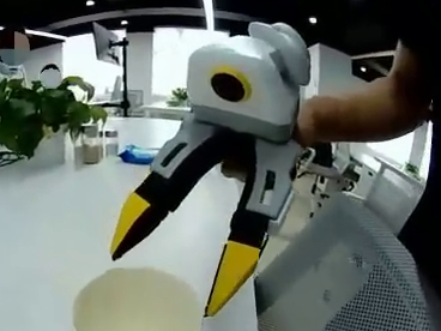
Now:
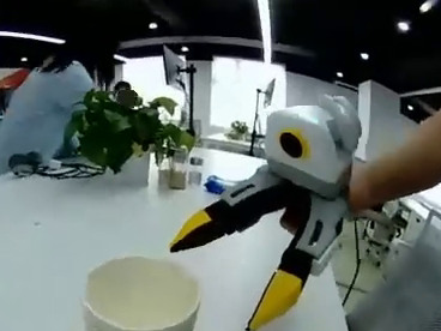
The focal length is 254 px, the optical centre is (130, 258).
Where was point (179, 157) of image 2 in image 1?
[90, 132]
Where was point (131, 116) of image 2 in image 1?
[38, 101]
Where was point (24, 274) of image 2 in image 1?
out of view
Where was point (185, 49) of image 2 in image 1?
[124, 23]
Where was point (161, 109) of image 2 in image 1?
[74, 88]
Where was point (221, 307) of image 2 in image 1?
hidden
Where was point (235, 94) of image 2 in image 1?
[177, 62]
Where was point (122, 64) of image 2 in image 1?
[62, 42]
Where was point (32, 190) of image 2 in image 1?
out of view
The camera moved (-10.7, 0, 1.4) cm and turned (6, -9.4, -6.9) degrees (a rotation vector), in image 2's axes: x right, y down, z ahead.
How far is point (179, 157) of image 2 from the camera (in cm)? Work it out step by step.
Same point in image 1: (90, 132)
Lens distortion: too large to triangulate
Depth by eye ≈ 71.7 cm
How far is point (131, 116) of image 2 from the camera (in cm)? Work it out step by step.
Same point in image 1: (38, 101)
Lens distortion: too large to triangulate
Depth by eye ≈ 61.9 cm
